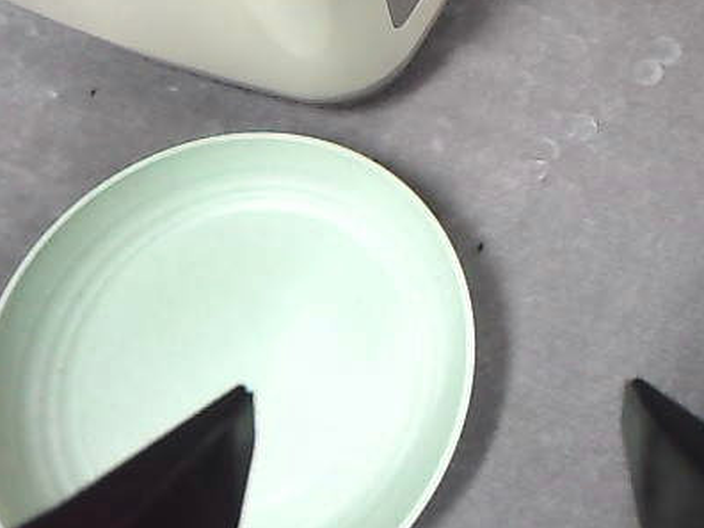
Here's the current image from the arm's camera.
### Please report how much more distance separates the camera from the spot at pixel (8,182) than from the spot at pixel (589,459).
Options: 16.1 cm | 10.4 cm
10.4 cm

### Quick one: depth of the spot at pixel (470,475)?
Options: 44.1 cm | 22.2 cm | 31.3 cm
31.3 cm

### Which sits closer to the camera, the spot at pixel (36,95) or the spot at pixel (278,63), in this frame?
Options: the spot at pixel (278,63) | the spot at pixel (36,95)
the spot at pixel (278,63)

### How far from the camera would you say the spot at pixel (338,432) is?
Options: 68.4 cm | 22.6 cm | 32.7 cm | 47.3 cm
32.7 cm

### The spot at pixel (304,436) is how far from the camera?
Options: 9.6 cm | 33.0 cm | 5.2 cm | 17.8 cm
33.0 cm

